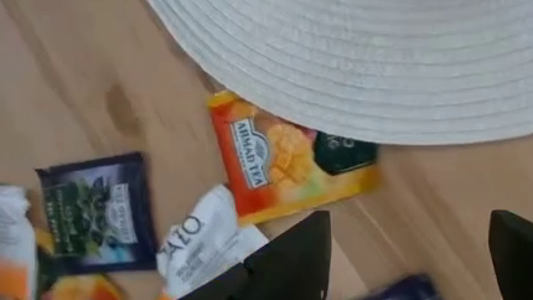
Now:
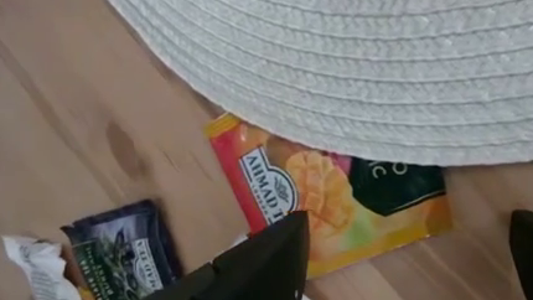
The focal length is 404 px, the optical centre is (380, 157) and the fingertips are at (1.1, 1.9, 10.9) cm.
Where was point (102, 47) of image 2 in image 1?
[124, 26]
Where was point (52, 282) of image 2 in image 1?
[6, 222]
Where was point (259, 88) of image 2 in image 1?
[258, 76]
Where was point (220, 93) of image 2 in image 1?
[225, 75]
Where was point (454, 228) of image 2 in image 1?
[378, 188]
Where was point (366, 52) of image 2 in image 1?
[338, 64]
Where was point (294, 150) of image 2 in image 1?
[274, 122]
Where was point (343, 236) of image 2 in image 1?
[300, 189]
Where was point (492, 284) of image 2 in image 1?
[398, 229]
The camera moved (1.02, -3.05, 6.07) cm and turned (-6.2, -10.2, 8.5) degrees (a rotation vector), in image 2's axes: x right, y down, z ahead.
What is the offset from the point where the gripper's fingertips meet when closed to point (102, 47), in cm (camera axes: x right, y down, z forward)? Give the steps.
In image 1: (124, 26)
Lens distortion: small
Without the rotation = (124, 26) rotated by (6.2, 10.2, -8.5) degrees = (191, 23)
Shift in x = 191 - 102 = 89 px
Pixels from centre = 191 - 380 = -189 px
Depth = (focal length * move right - pixels from centre * move ahead) / shift = (404 * 1.02 - (-189) * 6.07) / 89 = (412.08 - (-1147.23)) / 89 = 1559.31 / 89 = 17.5 cm
Right of the camera ≈ -12.2 cm
Down from the camera ≈ -4.8 cm
Offset = (right, down, depth) - fingertips = (-12.2, -4.8, 17.5) - (1.1, 1.9, 10.9) = (-13.3, -6.7, 6.6) cm
Between the fingers? no
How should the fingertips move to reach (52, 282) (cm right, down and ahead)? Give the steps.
In image 1: (6, 222)
Lens distortion: small
Without the rotation = (6, 222) rotated by (6.2, 10.2, -8.5) degrees = (134, 214)
Shift in x = 134 - 52 = 82 px
Pixels from centre = 134 - 380 = -246 px
Depth = (focal length * move right - pixels from centre * move ahead) / shift = (404 * 1.02 - (-246) * 6.07) / 82 = (412.08 - (-1493.22)) / 82 = 1905.3 / 82 = 23.2 cm
Right of the camera ≈ -19.1 cm
Down from the camera ≈ 7.3 cm
Offset = (right, down, depth) - fingertips = (-19.1, 7.3, 23.2) - (1.1, 1.9, 10.9) = (-20.2, 5.4, 12.3) cm
Between the fingers? no
